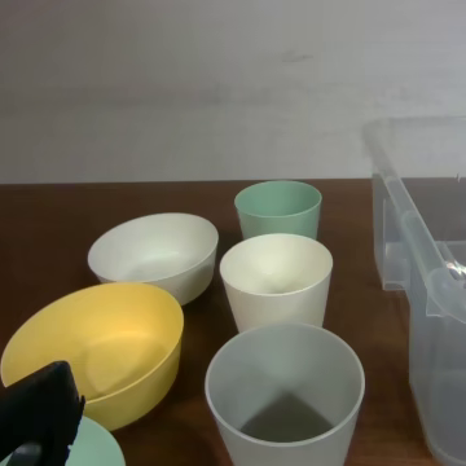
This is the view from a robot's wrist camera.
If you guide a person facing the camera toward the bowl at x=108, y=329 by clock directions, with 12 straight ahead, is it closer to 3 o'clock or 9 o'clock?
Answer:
3 o'clock
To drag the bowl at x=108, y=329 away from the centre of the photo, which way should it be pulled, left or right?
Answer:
left
